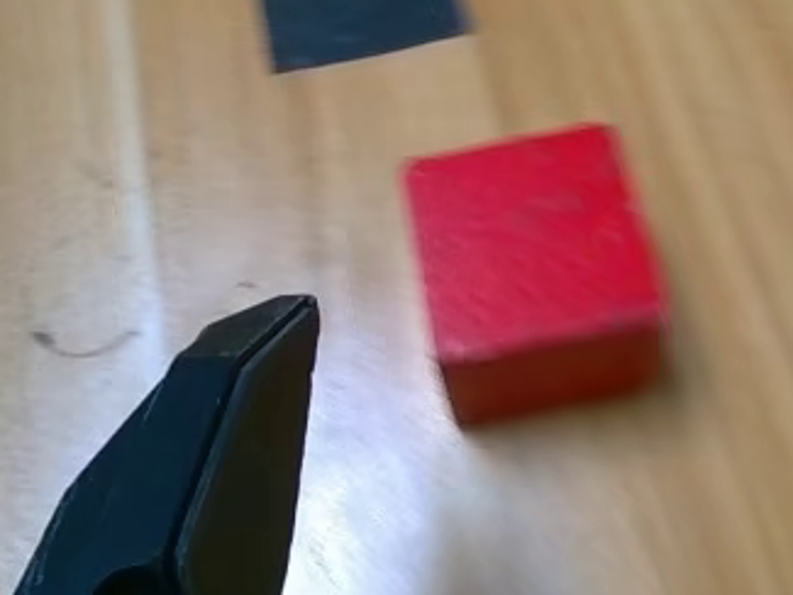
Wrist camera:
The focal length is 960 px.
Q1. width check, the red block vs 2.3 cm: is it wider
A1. yes

